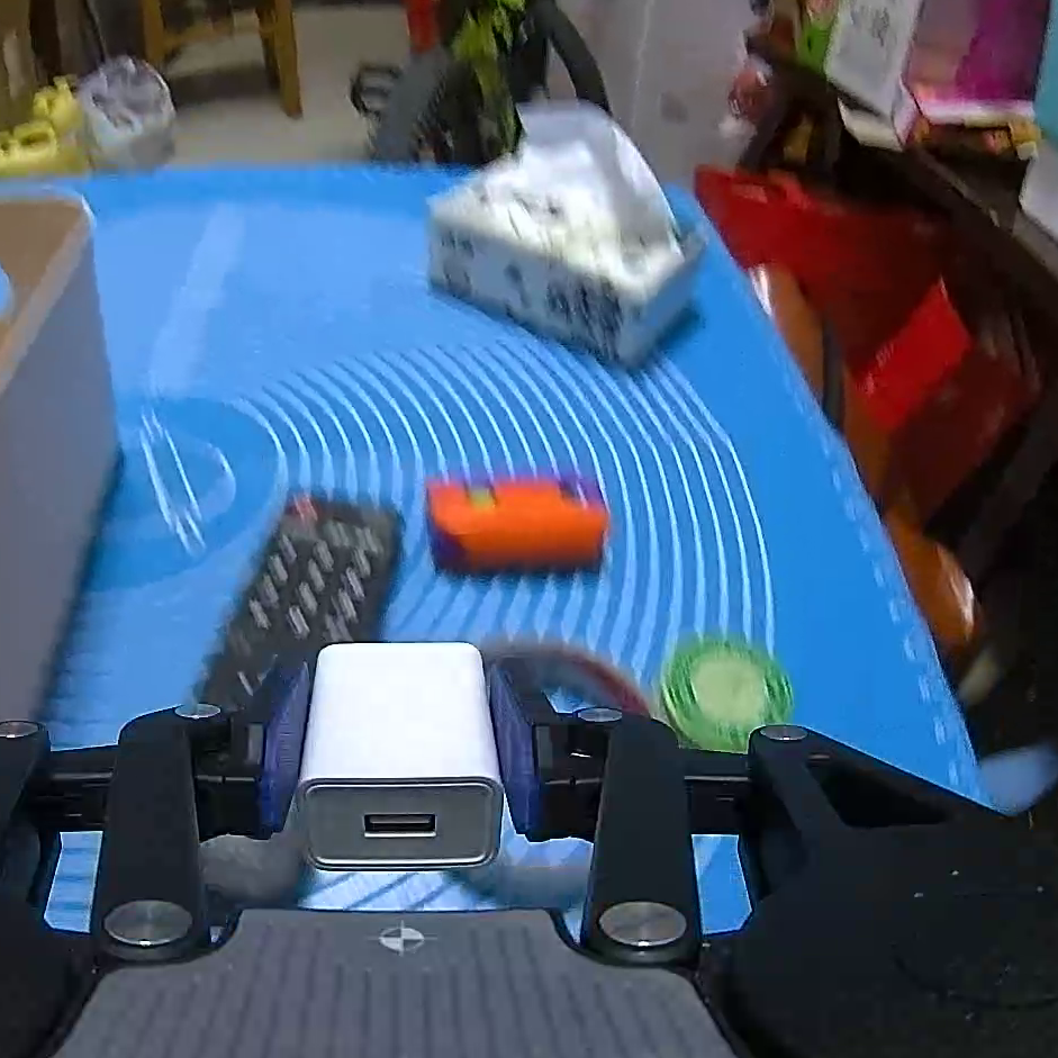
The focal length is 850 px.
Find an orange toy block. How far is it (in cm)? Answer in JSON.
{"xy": [514, 523], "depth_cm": 31.8}
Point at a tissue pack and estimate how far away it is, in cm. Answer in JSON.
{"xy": [564, 247], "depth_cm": 41.3}
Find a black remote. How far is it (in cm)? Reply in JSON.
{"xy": [312, 596], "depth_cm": 29.3}
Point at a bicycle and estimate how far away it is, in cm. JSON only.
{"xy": [497, 11], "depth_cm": 91.9}
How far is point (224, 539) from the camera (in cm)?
33.6
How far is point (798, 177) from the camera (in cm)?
111.9
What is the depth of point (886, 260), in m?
0.930
